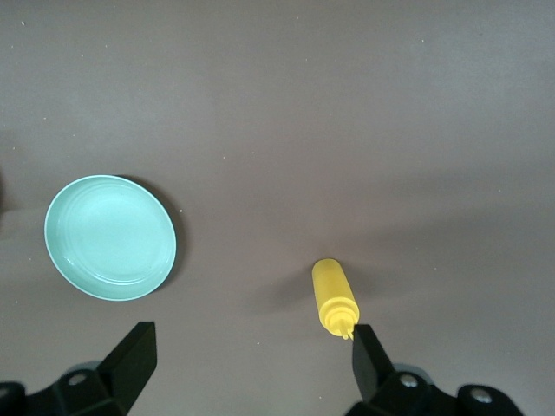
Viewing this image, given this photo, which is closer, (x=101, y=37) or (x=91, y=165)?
(x=101, y=37)

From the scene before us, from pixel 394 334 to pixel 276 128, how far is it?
0.39 metres

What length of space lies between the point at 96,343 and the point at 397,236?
21.07 inches

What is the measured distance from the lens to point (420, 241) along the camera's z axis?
20.31 inches

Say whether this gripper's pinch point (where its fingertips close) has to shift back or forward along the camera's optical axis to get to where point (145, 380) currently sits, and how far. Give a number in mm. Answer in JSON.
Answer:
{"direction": "back", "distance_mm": 28}

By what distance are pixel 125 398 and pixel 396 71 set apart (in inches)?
18.95

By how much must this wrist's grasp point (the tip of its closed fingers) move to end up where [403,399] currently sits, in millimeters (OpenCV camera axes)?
(46, -5, -68)

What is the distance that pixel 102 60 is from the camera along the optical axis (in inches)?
18.39

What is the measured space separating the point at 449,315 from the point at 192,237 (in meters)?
0.43

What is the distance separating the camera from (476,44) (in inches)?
17.80

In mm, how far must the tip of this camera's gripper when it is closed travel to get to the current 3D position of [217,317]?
421

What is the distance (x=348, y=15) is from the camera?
0.45 metres

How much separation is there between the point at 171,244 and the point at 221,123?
0.647ft

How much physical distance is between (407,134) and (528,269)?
0.967ft

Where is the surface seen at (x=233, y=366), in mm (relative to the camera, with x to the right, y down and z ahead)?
(-79, 271, 578)

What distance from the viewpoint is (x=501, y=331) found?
55.1cm

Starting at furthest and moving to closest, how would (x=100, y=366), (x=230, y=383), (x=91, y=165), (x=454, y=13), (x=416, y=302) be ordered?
(x=230, y=383)
(x=416, y=302)
(x=91, y=165)
(x=454, y=13)
(x=100, y=366)

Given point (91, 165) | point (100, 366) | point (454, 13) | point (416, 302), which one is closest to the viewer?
point (100, 366)

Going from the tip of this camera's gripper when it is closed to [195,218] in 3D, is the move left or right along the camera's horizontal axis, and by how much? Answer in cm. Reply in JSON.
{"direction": "left", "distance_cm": 11.9}

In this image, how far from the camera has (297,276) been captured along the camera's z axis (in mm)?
536

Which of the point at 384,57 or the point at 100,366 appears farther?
the point at 384,57

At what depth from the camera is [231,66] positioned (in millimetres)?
465

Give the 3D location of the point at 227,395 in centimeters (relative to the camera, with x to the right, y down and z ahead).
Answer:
(-9.2, 33.1, 59.2)

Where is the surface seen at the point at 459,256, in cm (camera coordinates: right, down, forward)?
(28.0, 7.4, 52.1)

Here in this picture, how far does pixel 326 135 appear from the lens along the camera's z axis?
0.48m

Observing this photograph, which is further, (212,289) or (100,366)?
(212,289)

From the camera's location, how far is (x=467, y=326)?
550 millimetres
